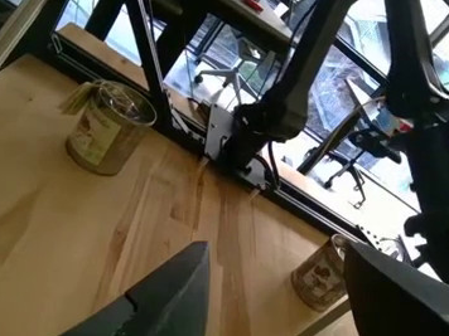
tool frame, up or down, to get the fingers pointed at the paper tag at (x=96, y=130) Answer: Move down.
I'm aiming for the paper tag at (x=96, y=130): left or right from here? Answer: left
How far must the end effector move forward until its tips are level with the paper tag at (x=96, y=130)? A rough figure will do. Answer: Roughly 37 centimetres ahead of the tips.
